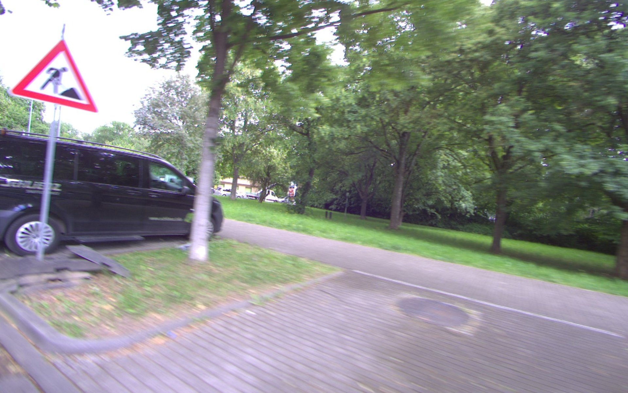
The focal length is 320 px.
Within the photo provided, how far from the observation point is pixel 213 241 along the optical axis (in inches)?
314

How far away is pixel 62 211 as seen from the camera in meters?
5.43

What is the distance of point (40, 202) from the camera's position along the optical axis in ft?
17.0

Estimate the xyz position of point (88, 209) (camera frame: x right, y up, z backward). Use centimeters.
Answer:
(-402, -7, -570)

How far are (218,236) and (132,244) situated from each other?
1924 millimetres

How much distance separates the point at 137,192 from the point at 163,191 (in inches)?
23.5

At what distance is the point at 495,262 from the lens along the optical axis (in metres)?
8.69

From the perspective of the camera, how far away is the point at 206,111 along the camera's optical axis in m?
5.13

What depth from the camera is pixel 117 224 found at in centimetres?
619

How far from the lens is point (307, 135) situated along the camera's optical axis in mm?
24789

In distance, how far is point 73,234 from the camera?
222 inches

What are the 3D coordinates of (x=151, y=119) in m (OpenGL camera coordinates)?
(-9.77, 4.92, -19.23)

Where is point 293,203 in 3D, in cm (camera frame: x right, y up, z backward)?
(-167, 12, -2452)

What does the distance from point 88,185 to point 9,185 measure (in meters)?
1.02

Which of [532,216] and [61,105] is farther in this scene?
[532,216]

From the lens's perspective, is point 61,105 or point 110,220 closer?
point 61,105

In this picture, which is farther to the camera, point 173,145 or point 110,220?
point 173,145

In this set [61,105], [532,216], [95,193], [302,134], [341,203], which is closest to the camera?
[61,105]

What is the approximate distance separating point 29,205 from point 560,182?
39.7 feet

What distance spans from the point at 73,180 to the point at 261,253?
361 centimetres

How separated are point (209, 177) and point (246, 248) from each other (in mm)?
2603

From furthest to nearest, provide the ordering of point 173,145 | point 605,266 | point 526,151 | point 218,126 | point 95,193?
1. point 173,145
2. point 605,266
3. point 526,151
4. point 95,193
5. point 218,126

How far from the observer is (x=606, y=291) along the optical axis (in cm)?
695
